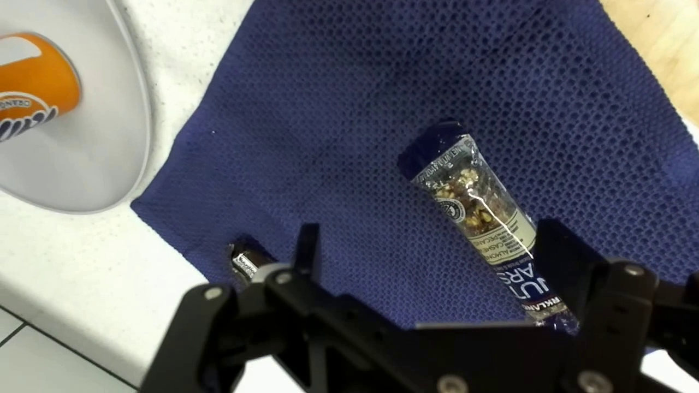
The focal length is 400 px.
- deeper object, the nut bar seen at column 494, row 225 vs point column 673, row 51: Point column 673, row 51.
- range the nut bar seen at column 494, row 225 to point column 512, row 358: 6.1 inches.
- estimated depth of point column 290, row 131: 10.0 inches.
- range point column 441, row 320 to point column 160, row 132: 9.9 inches.
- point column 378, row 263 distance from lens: 11.6 inches.
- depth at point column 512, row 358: 3.2 inches.
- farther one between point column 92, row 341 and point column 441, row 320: Point column 92, row 341.
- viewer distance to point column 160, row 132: 11.4 inches.
